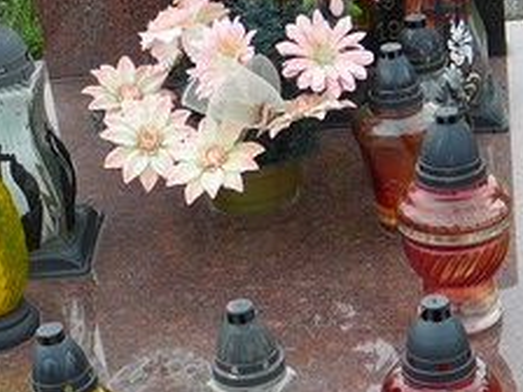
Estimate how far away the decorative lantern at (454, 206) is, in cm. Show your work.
Edge pixels: (441, 106), (475, 334)
Real size: about 28.9 cm
Size in the image = sqrt((475 - 441)^2 + (334 - 106)^2) = 231 px
Focal length: about 1510 px
Distance from the camera = focal length * real size / size in the image = 1510 * 28.9 / 231 = 188.9 cm
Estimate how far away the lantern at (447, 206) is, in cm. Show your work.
Edge pixels: (446, 105), (476, 334)
Real size: about 29.0 cm
Size in the image = sqrt((476 - 446)^2 + (334 - 105)^2) = 231 px
Distance from the camera = focal length * real size / size in the image = 1510 * 29.0 / 231 = 189.6 cm
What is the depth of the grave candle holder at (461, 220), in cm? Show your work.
Edge pixels: (453, 105), (427, 295)
Real size: about 24.2 cm
Size in the image = sqrt((453 - 427)^2 + (295 - 105)^2) = 192 px
Distance from the camera = focal length * real size / size in the image = 1510 * 24.2 / 192 = 190.3 cm
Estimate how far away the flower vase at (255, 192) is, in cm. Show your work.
Edge pixels: (220, 212), (298, 160)
Real size: about 14.7 cm
Size in the image = sqrt((298 - 220)^2 + (212 - 160)^2) = 94 px
Distance from the camera = focal length * real size / size in the image = 1510 * 14.7 / 94 = 236.1 cm
